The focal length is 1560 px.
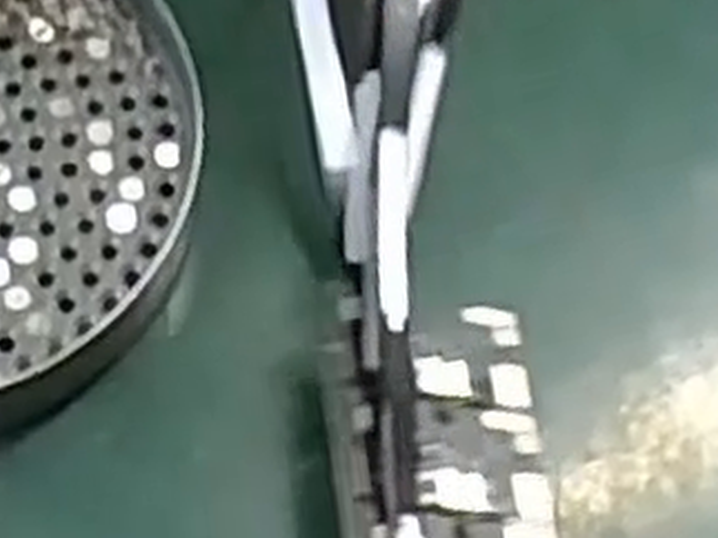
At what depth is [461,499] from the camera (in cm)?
26.3

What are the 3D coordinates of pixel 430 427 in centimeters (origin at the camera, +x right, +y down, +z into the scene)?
(1.2, 2.7, 26.8)

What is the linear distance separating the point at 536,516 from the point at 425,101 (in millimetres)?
77

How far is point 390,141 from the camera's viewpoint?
28.1 centimetres

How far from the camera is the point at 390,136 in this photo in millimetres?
282

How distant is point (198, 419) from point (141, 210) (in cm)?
4.1

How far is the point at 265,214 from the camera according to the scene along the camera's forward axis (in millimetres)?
309

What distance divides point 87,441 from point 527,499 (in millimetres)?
80

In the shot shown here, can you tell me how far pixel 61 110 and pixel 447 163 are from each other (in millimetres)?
80

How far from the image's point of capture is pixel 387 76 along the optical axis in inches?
11.32

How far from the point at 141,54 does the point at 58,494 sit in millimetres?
89

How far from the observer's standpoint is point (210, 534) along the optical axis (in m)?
0.28

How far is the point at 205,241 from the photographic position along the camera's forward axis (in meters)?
0.31

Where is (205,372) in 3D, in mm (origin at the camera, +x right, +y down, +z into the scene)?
(-29, 20, 297)

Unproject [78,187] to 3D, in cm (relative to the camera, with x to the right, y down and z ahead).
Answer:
(-5.3, -1.6, 29.5)

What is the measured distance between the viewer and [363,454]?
0.855 ft

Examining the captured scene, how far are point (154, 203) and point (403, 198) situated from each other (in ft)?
0.16

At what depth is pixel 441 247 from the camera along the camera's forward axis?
1.028 ft
